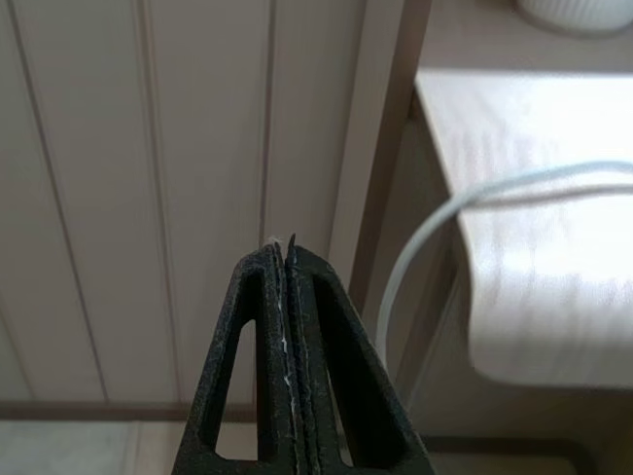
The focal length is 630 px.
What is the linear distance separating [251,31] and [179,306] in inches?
15.02

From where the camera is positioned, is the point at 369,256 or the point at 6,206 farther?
the point at 6,206

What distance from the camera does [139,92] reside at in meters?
0.610

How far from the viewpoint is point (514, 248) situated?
32.6 cm

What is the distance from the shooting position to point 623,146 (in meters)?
0.403

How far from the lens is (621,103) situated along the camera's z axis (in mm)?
442

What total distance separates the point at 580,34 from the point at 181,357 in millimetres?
633

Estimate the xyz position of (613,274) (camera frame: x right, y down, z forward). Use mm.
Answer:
(139, 18, 326)

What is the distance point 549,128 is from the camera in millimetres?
409

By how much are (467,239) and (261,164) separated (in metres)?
0.388

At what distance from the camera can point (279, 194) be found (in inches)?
28.02

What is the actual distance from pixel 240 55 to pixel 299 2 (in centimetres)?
7.1

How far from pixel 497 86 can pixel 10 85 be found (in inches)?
17.10

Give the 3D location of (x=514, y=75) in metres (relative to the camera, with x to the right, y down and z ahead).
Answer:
(0.129, -0.107, 0.455)

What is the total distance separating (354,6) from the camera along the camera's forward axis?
0.577 metres

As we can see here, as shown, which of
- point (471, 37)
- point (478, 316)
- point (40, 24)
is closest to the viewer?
point (478, 316)

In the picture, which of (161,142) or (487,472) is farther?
(487,472)

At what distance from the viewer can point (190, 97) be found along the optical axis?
62.1cm

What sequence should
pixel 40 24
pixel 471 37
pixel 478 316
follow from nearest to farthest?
pixel 478 316 < pixel 471 37 < pixel 40 24

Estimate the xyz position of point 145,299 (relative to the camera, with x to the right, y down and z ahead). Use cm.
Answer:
(-22.5, 7.9, 80.5)

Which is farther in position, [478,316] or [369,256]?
[369,256]

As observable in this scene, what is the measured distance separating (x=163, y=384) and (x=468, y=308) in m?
0.715

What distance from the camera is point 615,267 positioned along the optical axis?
12.89 inches
